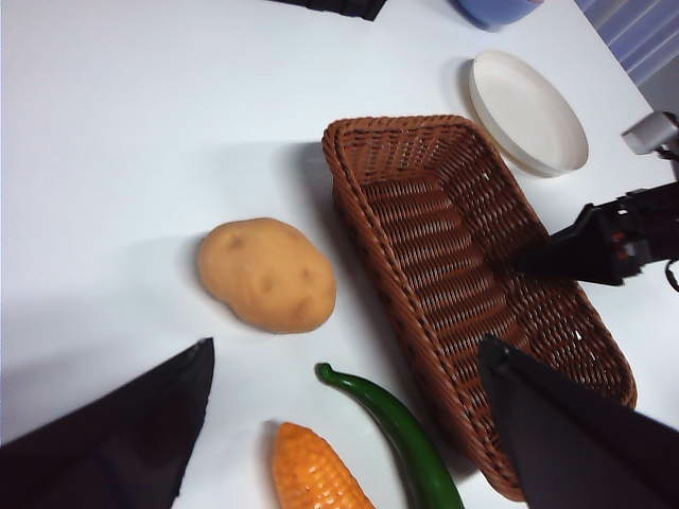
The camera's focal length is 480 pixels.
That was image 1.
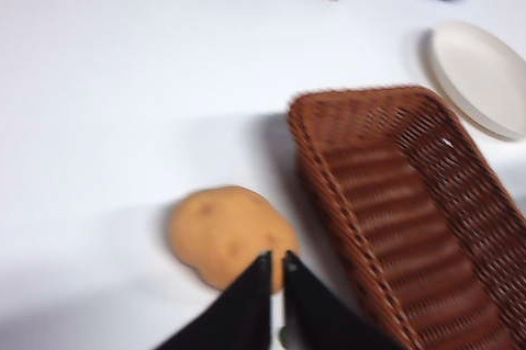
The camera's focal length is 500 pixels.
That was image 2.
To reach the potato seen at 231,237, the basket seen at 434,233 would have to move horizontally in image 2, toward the left.
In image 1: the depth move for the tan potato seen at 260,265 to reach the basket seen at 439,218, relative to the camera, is farther
